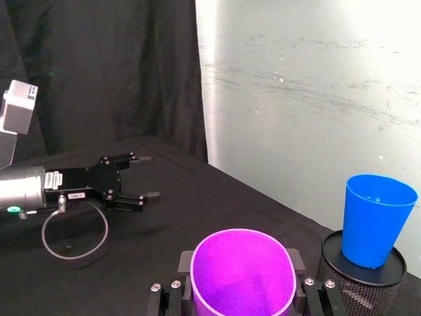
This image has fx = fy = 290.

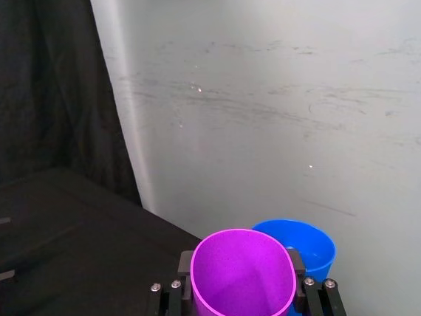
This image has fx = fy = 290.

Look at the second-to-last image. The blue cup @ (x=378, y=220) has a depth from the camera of 0.26 m.
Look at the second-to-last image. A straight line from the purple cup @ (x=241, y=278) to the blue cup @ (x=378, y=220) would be 0.16 m long.
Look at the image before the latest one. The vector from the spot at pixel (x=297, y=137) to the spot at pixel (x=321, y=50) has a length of 0.25 m.
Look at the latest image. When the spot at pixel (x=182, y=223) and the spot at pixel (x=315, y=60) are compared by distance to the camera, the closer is the spot at pixel (x=315, y=60).
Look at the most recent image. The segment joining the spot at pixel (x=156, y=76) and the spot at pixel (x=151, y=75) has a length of 0.02 m.
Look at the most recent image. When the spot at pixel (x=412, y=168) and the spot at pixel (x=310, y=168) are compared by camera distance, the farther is the spot at pixel (x=310, y=168).
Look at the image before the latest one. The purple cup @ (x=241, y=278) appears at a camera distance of 0.17 m.
